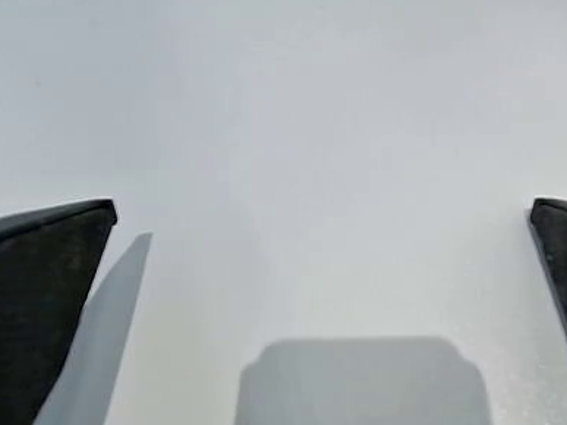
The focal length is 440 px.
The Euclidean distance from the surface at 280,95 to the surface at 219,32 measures 1.7 inches.
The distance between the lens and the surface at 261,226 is 4.4 inches.
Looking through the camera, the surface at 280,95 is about 5.3 inches away.
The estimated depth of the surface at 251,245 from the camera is 4.3 inches.
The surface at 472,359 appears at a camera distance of 3.4 inches.
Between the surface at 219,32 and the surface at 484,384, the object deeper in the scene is the surface at 219,32.
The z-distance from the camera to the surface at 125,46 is 6.6 inches.
